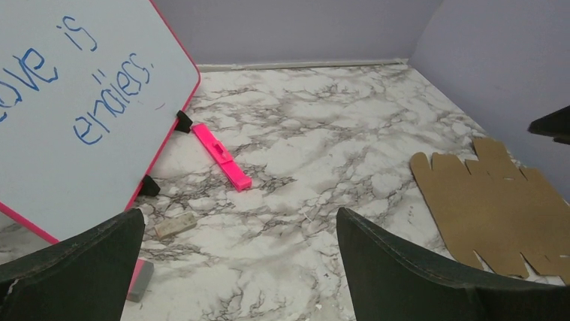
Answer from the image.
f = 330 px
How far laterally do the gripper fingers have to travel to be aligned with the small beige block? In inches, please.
3.9 inches left
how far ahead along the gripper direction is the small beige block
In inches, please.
Approximately 5.8 inches
